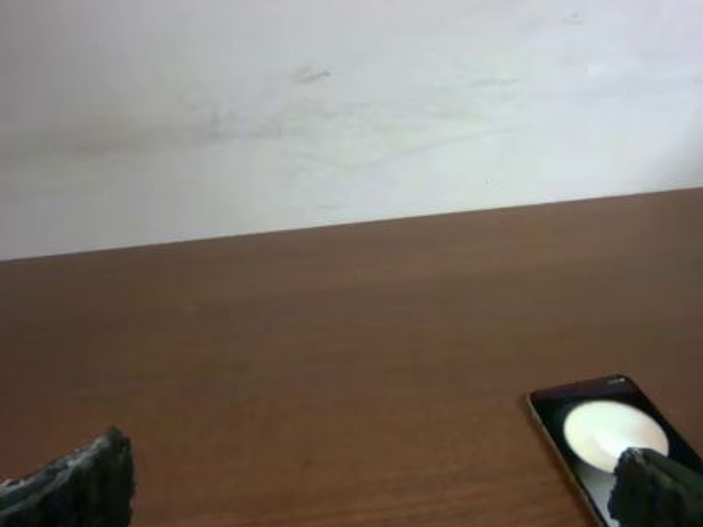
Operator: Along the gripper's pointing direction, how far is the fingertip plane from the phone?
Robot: 19.9 cm
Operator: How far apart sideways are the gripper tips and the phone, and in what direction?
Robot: right 11.1 cm
